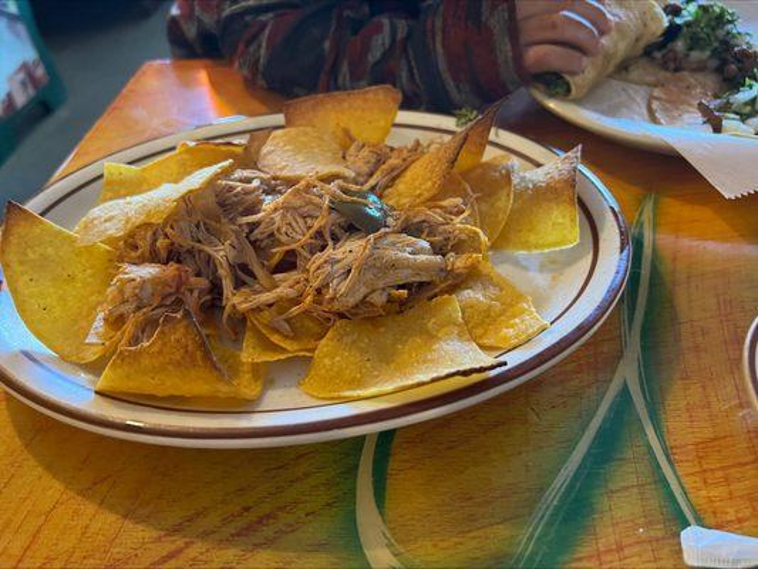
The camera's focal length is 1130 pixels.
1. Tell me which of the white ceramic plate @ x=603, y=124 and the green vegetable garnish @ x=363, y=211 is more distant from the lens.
The white ceramic plate
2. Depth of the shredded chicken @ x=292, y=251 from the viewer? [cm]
~56.9 centimetres
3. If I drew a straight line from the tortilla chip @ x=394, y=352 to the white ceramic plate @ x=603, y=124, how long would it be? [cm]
~25.1 centimetres
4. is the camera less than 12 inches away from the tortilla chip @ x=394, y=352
No
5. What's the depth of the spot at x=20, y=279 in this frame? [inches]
~21.4 inches
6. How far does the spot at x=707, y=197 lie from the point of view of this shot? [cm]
~64.3 centimetres
